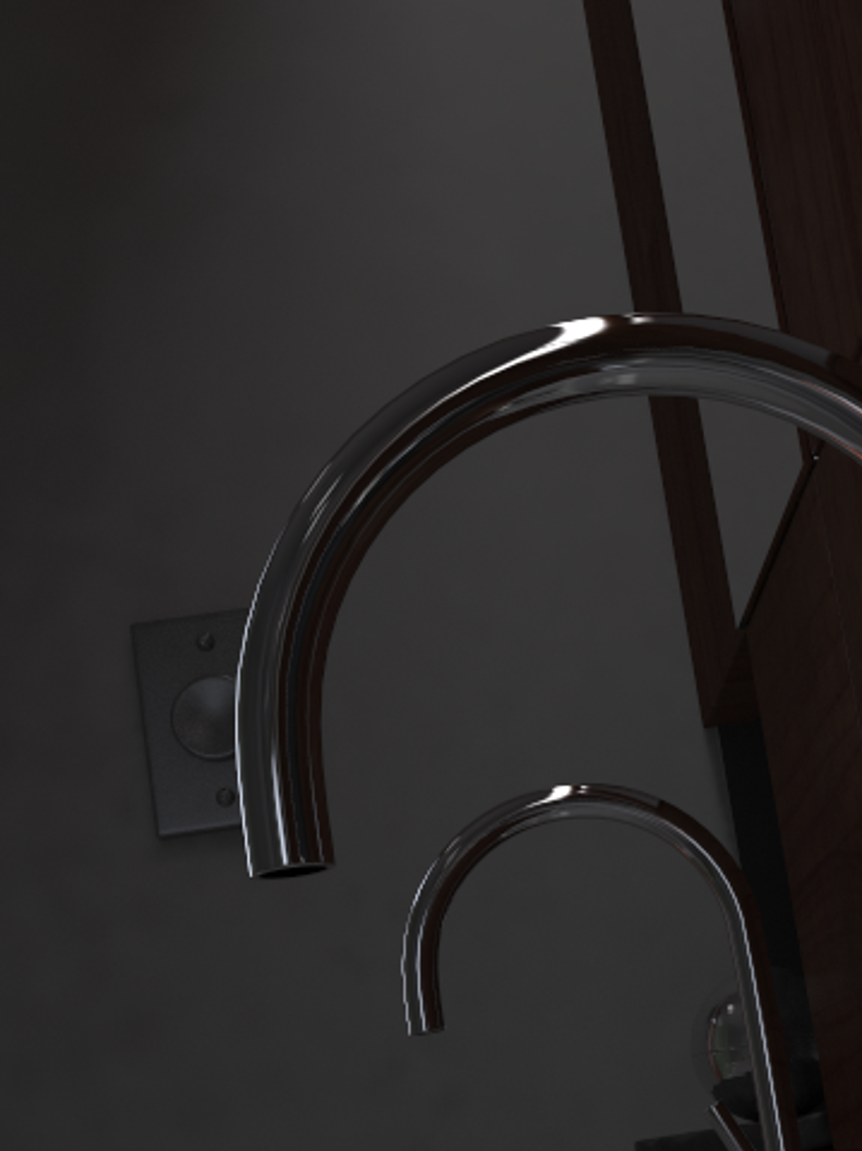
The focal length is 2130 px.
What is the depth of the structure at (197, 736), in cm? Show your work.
Edge pixels: (186, 616), (213, 830)
Actual size ≈ 16.0 cm
Size in pixels = √((213 - 186)² + (830 - 616)²) = 216 px
Distance from the camera = focal length · actual size / size in pixels = 2130 · 16.0 / 216 = 157.8 cm
